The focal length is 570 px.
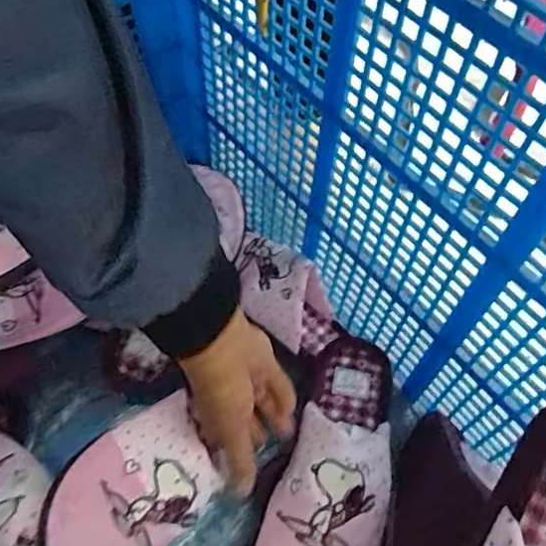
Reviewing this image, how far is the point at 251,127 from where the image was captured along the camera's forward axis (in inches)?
22.24

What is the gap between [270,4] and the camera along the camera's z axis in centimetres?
42.3

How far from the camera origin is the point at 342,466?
457mm

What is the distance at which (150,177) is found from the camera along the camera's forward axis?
305 mm

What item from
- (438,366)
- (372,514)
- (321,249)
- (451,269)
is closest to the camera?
(451,269)

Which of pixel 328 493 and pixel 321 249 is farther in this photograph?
pixel 321 249

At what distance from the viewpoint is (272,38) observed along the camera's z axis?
447 mm

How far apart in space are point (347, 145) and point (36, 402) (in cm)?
40.3

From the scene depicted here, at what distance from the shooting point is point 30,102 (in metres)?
0.240

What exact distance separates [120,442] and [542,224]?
1.273 ft

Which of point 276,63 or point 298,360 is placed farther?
point 298,360

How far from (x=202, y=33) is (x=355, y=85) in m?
0.206

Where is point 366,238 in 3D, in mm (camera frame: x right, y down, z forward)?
(85, -33, 507)

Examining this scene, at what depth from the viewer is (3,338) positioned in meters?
0.521

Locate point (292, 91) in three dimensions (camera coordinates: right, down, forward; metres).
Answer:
(0.018, -0.155, 0.468)

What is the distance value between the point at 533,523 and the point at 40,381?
47.3cm

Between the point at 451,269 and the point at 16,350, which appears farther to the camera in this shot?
the point at 16,350

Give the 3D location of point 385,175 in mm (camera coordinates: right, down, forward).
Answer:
(88, -77, 430)

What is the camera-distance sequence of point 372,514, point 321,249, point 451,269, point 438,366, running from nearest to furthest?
point 451,269
point 372,514
point 438,366
point 321,249

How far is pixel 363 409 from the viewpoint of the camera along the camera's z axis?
0.542 m

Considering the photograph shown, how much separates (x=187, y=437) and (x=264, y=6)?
37.0cm

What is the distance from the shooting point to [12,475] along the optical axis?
0.510 metres

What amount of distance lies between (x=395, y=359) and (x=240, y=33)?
353 millimetres
